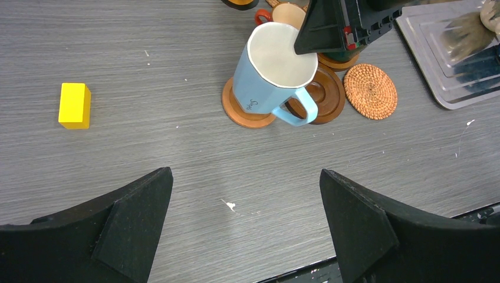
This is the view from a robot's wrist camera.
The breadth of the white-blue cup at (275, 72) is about eight centimetres.
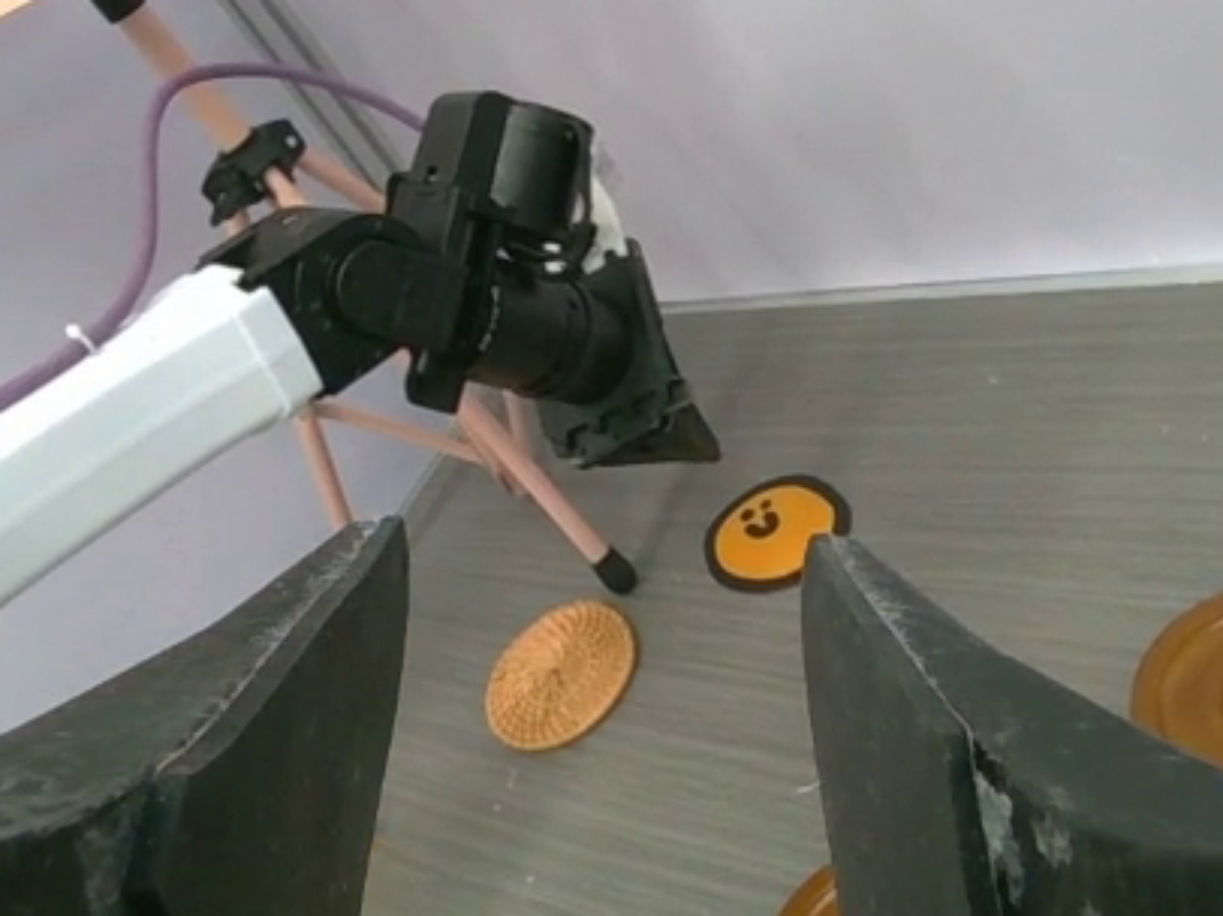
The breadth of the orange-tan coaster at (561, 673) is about ten centimetres.
